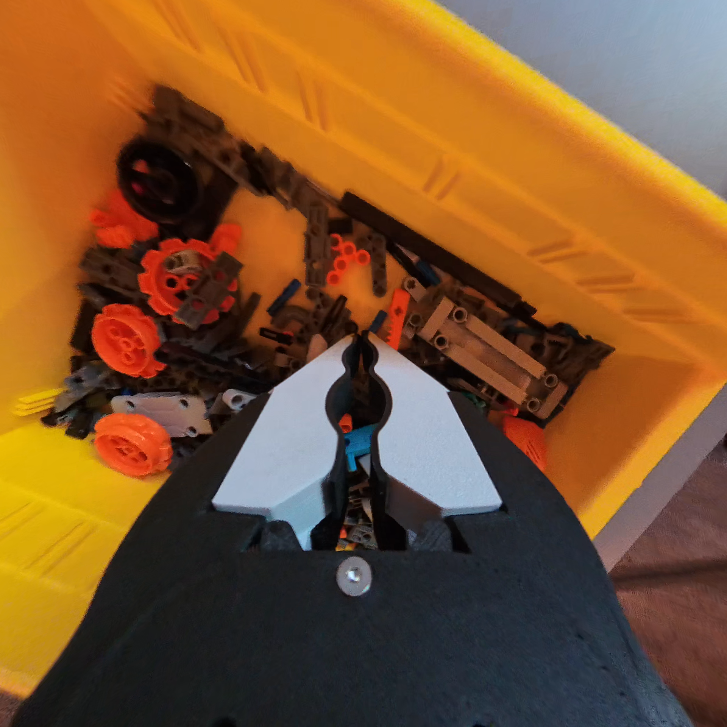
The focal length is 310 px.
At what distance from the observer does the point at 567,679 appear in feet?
0.131

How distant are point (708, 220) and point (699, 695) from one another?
2221mm

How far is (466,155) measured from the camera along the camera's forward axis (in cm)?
8.4

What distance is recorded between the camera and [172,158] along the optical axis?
0.129 metres

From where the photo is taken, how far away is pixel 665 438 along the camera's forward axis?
0.444 feet

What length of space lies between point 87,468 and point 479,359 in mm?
216

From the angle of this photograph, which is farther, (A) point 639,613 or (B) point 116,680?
(A) point 639,613

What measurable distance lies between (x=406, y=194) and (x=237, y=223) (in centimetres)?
9.0

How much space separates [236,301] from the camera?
0.161m

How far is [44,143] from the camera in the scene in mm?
112

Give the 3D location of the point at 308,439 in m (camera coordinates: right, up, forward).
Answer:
(-0.014, -0.020, 0.080)

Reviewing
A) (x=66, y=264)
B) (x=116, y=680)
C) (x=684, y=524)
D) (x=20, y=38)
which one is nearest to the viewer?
(x=116, y=680)

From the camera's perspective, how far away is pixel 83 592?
0.121 metres

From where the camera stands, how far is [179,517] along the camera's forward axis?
0.206 feet

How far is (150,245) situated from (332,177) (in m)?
0.090

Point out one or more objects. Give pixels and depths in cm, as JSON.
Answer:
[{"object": "loose bricks", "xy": [299, 322], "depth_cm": 16.6}, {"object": "grey beam", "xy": [487, 354], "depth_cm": 16.3}, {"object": "yellow bin", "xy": [492, 130], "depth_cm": 7.2}]

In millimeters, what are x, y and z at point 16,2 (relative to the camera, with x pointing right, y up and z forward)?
(-102, 107, 90)

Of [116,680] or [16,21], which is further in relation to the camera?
[16,21]
